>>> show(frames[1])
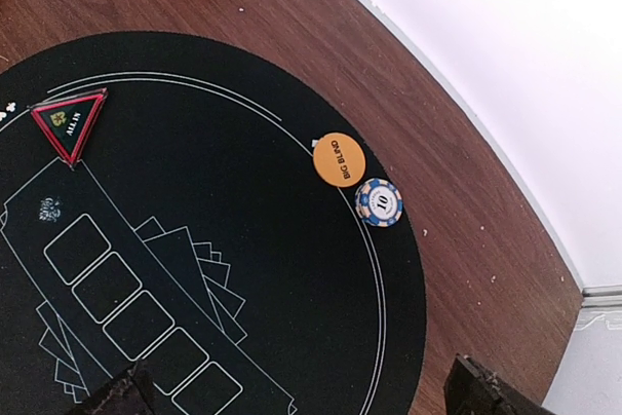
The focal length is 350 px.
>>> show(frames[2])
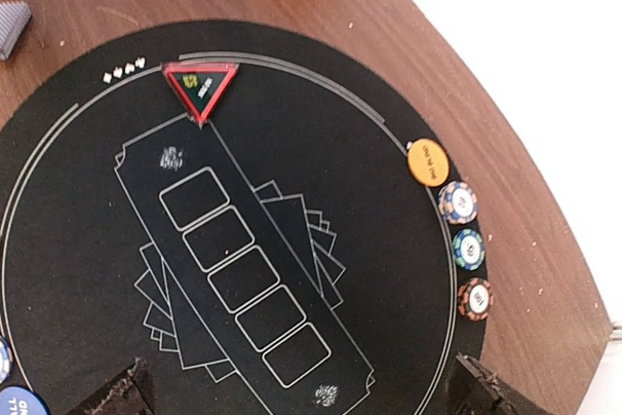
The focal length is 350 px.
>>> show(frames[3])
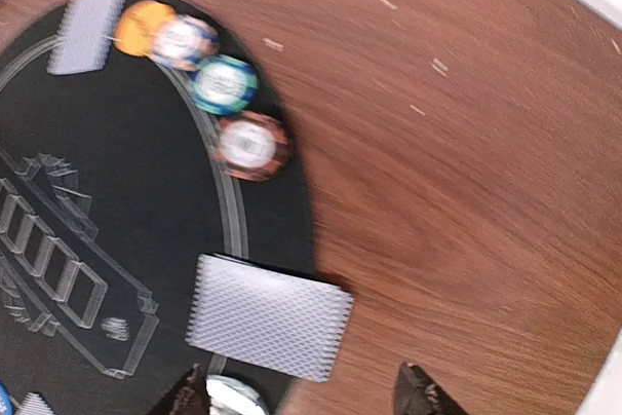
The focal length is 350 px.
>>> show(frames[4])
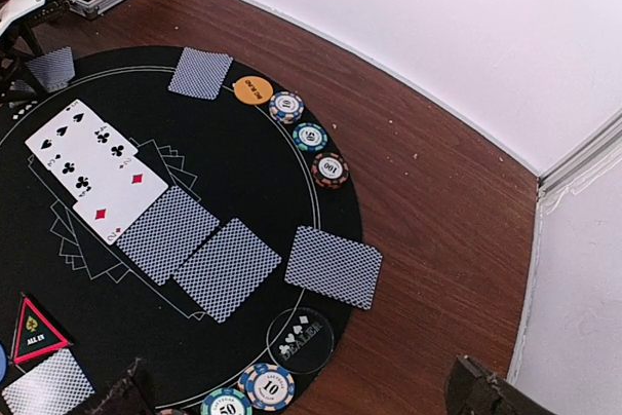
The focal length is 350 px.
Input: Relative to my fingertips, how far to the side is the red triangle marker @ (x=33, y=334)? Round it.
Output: 0.24 m left.
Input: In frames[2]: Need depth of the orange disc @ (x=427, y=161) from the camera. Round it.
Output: 0.33 m, roughly.
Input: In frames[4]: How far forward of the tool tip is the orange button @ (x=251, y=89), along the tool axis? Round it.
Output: The orange button @ (x=251, y=89): 0.37 m.
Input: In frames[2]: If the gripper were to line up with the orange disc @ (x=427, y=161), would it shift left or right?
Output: I'd say right.
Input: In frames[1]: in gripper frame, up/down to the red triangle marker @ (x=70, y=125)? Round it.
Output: Just 0.05 m up.
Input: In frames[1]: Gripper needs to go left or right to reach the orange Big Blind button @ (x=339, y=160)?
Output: Right, no doubt.
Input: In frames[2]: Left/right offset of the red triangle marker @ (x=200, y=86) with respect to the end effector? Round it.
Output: About 0.09 m left.
